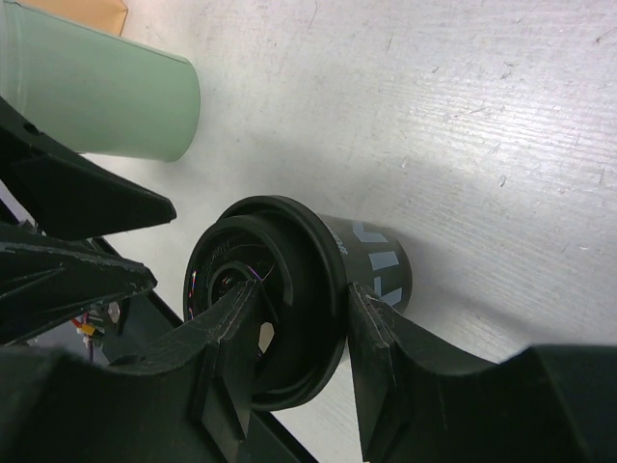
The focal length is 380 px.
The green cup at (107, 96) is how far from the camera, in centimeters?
about 29.5 centimeters

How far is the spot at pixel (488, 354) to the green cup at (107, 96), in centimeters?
about 31.7 centimeters

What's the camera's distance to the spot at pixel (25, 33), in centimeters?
about 25.3 centimeters

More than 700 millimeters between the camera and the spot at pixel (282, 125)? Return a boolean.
false

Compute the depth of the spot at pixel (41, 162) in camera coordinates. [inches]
about 7.4 inches

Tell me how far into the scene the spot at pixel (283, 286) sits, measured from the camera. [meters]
about 0.139 meters

